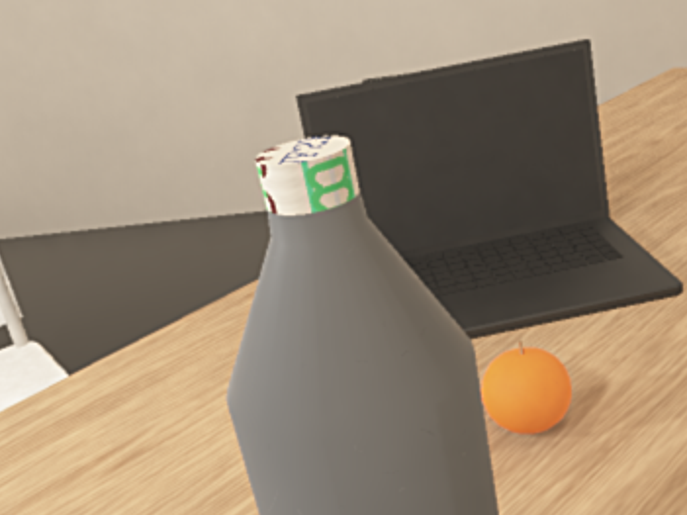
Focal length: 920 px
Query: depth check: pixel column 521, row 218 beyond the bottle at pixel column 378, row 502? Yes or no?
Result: yes
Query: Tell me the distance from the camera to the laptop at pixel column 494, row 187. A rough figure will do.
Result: It's 1.02 meters away.
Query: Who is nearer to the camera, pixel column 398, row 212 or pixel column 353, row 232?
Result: Pixel column 353, row 232 is nearer.
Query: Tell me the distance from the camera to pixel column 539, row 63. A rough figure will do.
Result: About 0.99 meters.
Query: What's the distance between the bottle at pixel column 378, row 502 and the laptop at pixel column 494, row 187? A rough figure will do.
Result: About 0.76 meters, straight-line.
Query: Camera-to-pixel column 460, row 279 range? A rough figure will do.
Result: Around 0.94 meters.
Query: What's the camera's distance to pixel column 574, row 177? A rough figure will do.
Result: Estimated at 1.02 meters.
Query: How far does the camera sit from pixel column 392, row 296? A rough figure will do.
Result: 0.29 meters from the camera.
